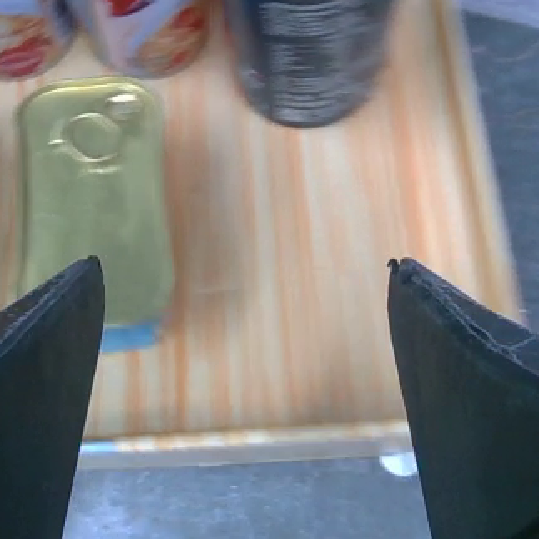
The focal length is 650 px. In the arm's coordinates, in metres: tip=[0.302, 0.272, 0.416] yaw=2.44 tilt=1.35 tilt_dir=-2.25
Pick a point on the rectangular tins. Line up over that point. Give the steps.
Rectangular tins: at (94, 206)
Where the gripper would land: (273, 383)
Error right in the image ≈ -0.061 m
Error up in the image ≈ 0.053 m
Image right, in the arm's axes = (cos(yaw), sin(yaw)) = (cos(2.44), sin(2.44)) = (-0.764, 0.645)
Image up, in the arm's axes = (-sin(yaw), cos(yaw)) = (-0.645, -0.764)
Move = error right × image right + error up × image up = -0.061 × (-0.764, 0.645) + 0.053 × (-0.645, -0.764) = (0.012, -0.080) m
New position = tip + move = (0.302, 0.272) + (0.012, -0.080) = (0.314, 0.192) m
Distance to move = √(0.012² + (-0.080)²) = 0.081 m
Already lined up (within 0.02 m)? 0.081 ≥ 0.02, so no
